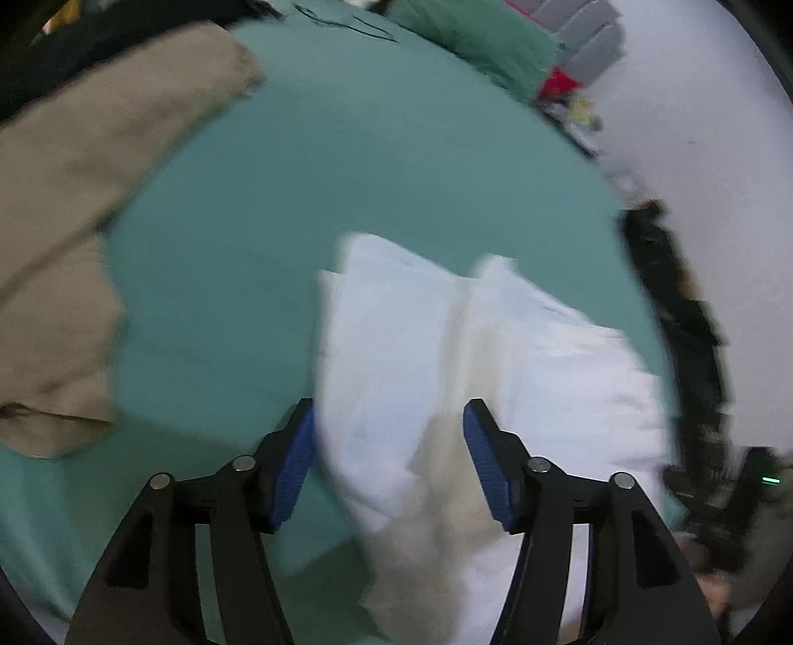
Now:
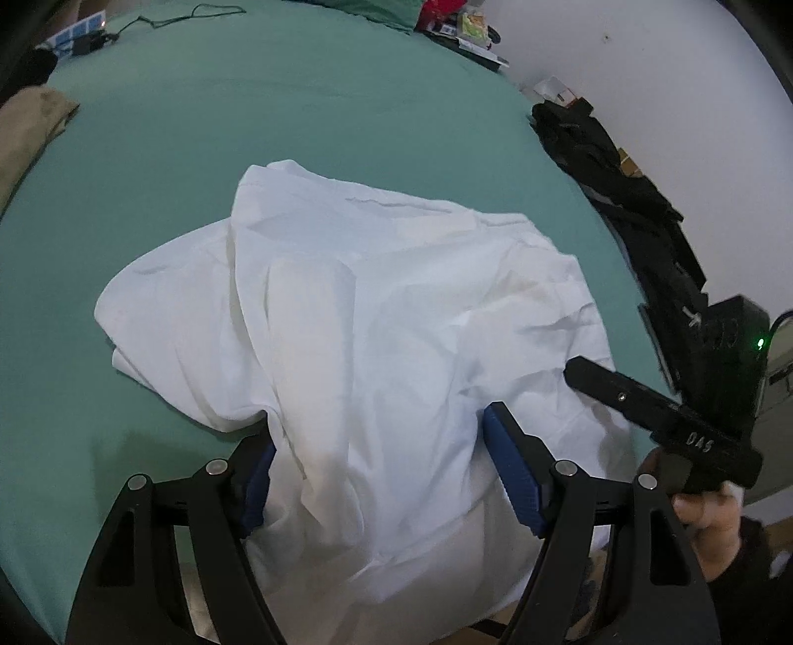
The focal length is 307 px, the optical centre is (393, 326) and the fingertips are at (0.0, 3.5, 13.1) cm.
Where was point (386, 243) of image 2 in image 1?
[545, 340]
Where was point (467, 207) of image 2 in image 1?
[588, 316]
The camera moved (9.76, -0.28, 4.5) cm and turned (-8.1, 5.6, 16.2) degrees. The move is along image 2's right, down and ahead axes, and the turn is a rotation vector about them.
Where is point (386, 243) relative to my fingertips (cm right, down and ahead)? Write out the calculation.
In image 1: (545, 340)
Lens distortion: too large to triangulate
Depth by eye ~ 14.3 cm
Right of the camera = (x - centre x) * depth / focal length = (386 - 393) * 14.3 / 307 = -0.3 cm
Down from the camera = (y - centre y) * depth / focal length = (243 - 326) * 14.3 / 307 = -3.9 cm
From the fingertips = (right, down, depth) - fingertips = (-0.3, -3.9, 14.3) - (0.0, 3.5, 13.1) = (-0.3, -7.4, 1.2) cm
Between the fingers? no
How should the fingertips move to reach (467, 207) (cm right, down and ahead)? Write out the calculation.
In image 1: (588, 316)
Lens distortion: too large to triangulate
Depth by eye ~ 21.8 cm
Right of the camera ~ 5.7 cm
Down from the camera ~ -9.1 cm
From the fingertips = (right, down, depth) - fingertips = (5.7, -9.1, 21.8) - (0.0, 3.5, 13.1) = (5.7, -12.6, 8.7) cm
Between the fingers? no
